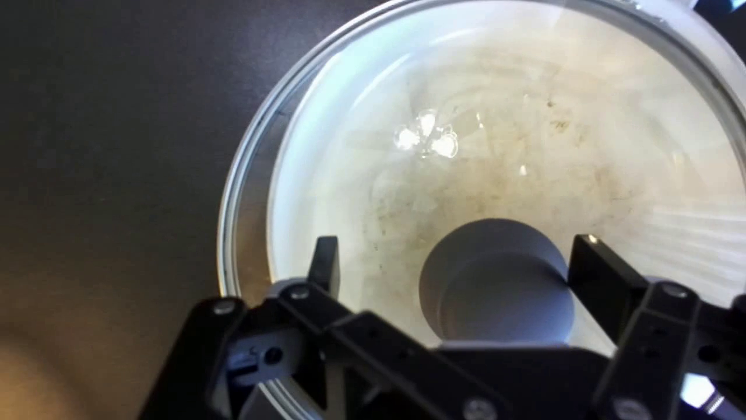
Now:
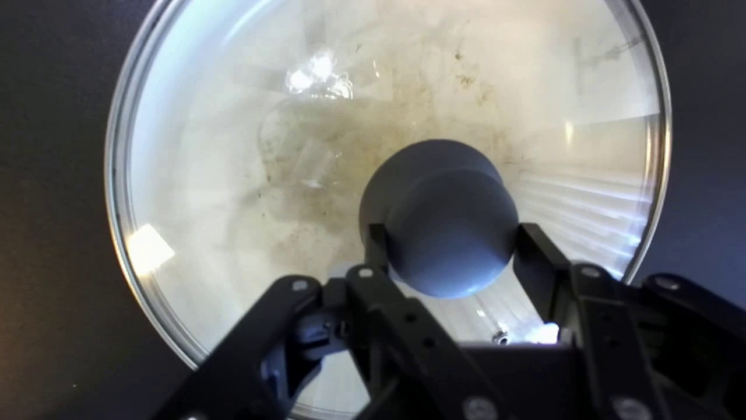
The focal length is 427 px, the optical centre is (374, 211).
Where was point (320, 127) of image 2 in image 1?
[429, 179]
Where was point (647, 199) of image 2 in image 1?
out of view
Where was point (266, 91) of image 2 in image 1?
[376, 155]
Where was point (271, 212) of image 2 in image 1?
[387, 263]
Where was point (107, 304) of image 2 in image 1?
hidden
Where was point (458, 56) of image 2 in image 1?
[550, 104]
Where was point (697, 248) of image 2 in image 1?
out of view
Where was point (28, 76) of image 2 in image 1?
[197, 164]
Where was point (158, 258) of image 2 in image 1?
hidden
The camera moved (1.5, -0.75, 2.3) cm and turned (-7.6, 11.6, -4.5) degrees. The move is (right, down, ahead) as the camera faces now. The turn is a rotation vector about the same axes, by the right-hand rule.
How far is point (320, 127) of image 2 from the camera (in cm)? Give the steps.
In image 1: (429, 179)
Lens distortion: small
Without the rotation = (429, 179) rotated by (7.6, -11.6, 4.5) degrees = (347, 122)
Parallax in x = 347 - 320 = 27 px
Pixels from centre = 347 - 374 = -27 px
Depth = (focal length × move right - pixels from centre × move ahead) / parallax = (427 × 1.5 - (-27) × 2.3) / 27 = (640.5 - (-62.1)) / 27 = 702.6 / 27 = 26.0 cm
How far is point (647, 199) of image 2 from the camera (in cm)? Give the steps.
In image 1: out of view, so can't triangulate
Estimated depth ≈ 25.7 cm
